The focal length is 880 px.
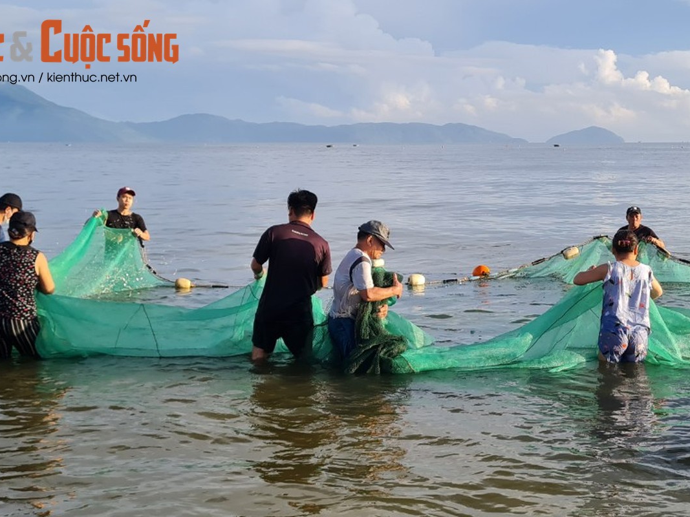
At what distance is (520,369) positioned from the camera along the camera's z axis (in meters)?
8.04

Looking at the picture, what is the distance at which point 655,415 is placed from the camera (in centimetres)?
661

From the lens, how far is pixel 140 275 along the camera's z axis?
13296mm

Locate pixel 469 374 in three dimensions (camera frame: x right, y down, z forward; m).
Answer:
(1.12, 1.05, 7.94)

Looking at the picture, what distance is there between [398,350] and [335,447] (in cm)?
184

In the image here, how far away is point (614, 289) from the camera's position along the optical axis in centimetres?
745

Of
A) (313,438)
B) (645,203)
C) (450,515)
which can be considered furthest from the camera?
(645,203)

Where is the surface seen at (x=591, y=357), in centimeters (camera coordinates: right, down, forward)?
(231, 93, 812)

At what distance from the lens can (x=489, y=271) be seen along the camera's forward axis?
15.8 m

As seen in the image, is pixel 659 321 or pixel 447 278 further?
pixel 447 278

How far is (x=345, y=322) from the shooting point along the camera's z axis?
7.83 m

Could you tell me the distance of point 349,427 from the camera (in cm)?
655

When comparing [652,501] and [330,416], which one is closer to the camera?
[652,501]

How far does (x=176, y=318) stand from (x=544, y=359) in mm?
3551

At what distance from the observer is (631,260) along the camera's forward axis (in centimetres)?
746

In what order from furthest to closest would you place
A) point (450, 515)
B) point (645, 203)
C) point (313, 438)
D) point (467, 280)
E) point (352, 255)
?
1. point (645, 203)
2. point (467, 280)
3. point (352, 255)
4. point (313, 438)
5. point (450, 515)

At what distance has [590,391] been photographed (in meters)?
7.31

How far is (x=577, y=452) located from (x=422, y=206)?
88.0ft

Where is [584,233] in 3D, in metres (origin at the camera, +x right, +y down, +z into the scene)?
(6.45, -0.67, 23.37)

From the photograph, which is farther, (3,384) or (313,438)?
(3,384)

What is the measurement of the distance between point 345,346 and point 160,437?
200cm

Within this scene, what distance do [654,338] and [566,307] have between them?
0.87 metres

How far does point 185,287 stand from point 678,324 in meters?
7.63
